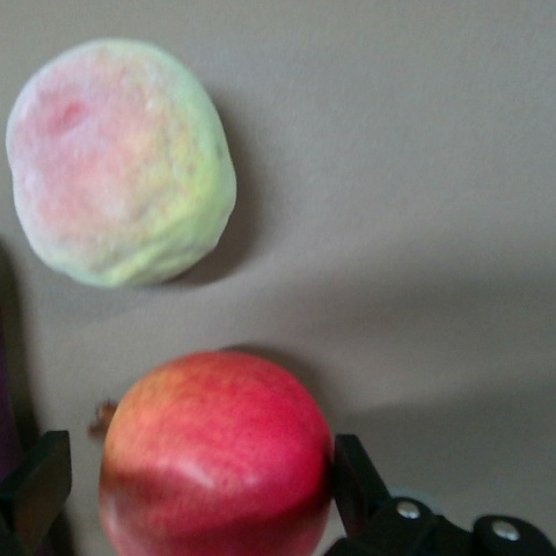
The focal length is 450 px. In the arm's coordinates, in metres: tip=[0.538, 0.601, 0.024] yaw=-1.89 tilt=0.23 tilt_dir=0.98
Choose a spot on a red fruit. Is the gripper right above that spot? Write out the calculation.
Red fruit: pixel (216, 452)
Going straight down, the gripper lands at: (206, 442)
Gap right in the image ≈ 0.013 m
Gap up in the image ≈ 0.014 m, after correcting for the viewing angle (in raw pixels, the point is below the landing spot)
Image right, in the arm's axes = (cos(yaw), sin(yaw)) = (cos(-1.89), sin(-1.89)) = (-0.314, -0.949)
Image up, in the arm's axes = (-sin(yaw), cos(yaw)) = (0.949, -0.314)
Move = gap right × image right + gap up × image up = 0.013 × (-0.314, -0.949) + 0.014 × (0.949, -0.314) = (0.009, -0.017) m
Goal = tip + move = (0.538, 0.601) + (0.009, -0.017) = (0.547, 0.584) m
Length of the move = √(0.009² + (-0.017)²) = 0.019 m
Lined up (within 0.02 m)? 0.019 < 0.02, so yes
